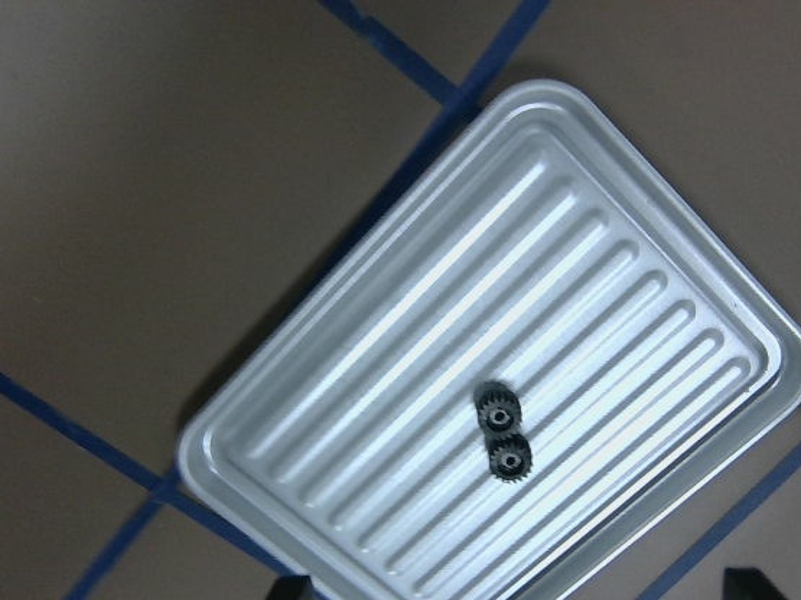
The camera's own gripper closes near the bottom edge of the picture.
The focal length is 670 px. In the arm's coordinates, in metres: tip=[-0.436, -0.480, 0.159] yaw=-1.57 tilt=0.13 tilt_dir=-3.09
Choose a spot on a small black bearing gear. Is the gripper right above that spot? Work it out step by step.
Small black bearing gear: pixel (511, 455)
Spot straight below the gripper: (486, 380)
Gap right in the image ≈ 0.011 m
Gap up in the image ≈ -0.036 m
Image right, in the arm's axes = (cos(yaw), sin(yaw)) = (cos(-1.57), sin(-1.57)) = (0.001, -1.000)
Image up, in the arm's axes = (-sin(yaw), cos(yaw)) = (1.000, 0.001)
Move = gap right · image right + gap up · image up = 0.011 · (0.001, -1.000) + (-0.036) · (1.000, 0.001) = (-0.036, -0.011) m
New position = tip + move = (-0.436, -0.480) + (-0.036, -0.011) = (-0.472, -0.491) m
Length of the move = √((-0.036)² + (-0.011)²) = 0.038 m
Lined up (within 0.02 m)? 0.038 ≥ 0.02, so no
